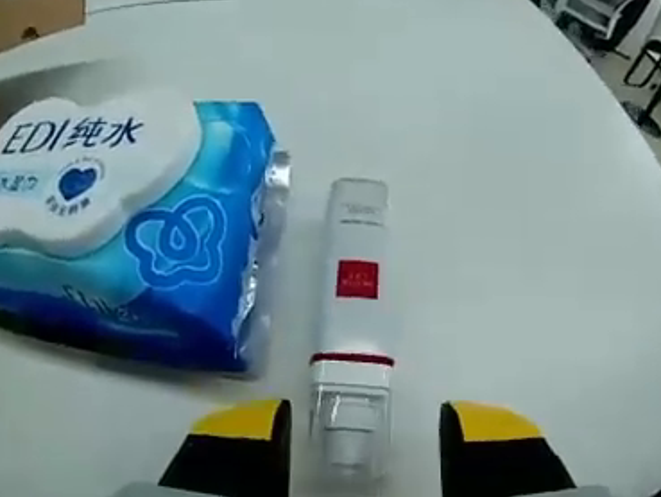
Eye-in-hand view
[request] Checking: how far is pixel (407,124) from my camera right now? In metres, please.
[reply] Roughly 0.233 m.
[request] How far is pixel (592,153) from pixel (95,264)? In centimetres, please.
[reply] That's roughly 32.8 cm.
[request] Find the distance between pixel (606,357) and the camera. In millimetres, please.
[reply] Around 153 mm.
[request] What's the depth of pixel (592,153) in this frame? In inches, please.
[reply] About 9.7 in.
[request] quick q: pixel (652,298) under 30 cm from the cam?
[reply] yes
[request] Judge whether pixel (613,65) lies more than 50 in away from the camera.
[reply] yes
